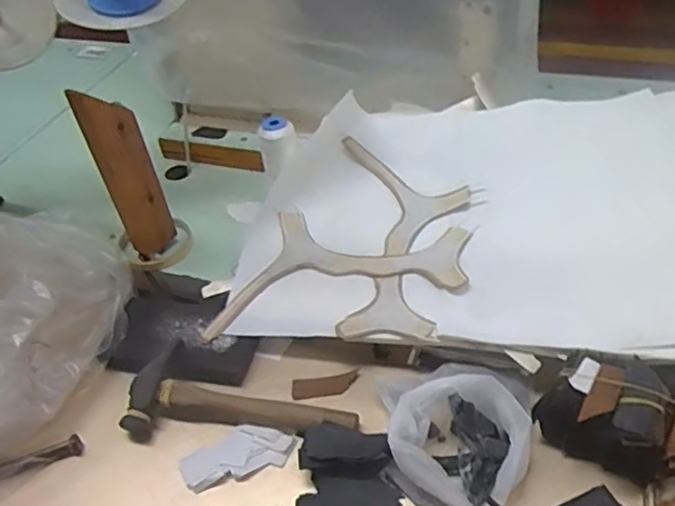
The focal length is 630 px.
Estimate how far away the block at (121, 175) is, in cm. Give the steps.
Endpoints: (74, 90), (149, 259)
Physical size ≈ 19.3 cm
Size in the image = sqrt((149 - 74)^2 + (259 - 90)^2) = 185 px
Depth = focal length * physical size / size in the image = 630 * 19.3 / 185 = 65.7 cm
